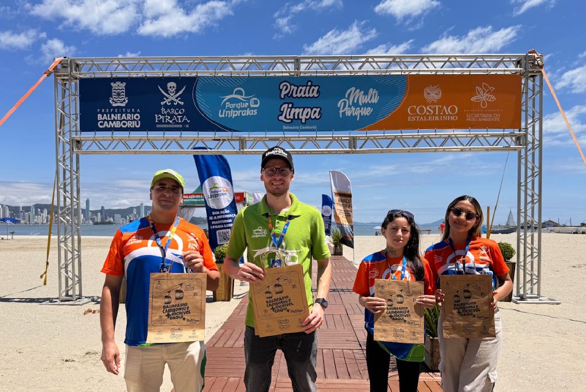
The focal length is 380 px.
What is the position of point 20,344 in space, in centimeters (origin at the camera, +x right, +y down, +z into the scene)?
(-383, 209, 539)

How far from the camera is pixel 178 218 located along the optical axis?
243 cm

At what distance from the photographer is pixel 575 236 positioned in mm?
33906

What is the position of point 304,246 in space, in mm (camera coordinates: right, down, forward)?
(69, 304, 2289)

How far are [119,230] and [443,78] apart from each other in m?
7.46

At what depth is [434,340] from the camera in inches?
157

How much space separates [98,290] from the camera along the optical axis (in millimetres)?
9531

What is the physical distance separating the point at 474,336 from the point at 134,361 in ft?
6.82

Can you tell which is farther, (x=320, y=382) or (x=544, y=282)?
(x=544, y=282)

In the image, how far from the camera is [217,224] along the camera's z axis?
8086mm

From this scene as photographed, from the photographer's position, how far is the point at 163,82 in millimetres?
7875

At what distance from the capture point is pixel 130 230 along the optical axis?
223 centimetres

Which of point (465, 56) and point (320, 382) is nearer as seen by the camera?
point (320, 382)

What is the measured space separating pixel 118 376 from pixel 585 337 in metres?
6.39

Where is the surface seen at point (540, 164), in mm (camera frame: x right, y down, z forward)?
(5094, -644, 7887)

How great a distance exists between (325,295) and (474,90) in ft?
23.5

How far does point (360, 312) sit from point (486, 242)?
4.26m

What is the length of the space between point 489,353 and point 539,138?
698 cm

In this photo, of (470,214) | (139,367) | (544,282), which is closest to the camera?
(139,367)

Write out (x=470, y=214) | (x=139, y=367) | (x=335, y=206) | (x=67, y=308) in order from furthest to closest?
(x=335, y=206)
(x=67, y=308)
(x=470, y=214)
(x=139, y=367)

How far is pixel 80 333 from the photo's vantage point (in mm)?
5988

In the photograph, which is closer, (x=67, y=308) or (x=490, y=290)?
(x=490, y=290)

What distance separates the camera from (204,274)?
7.07 feet
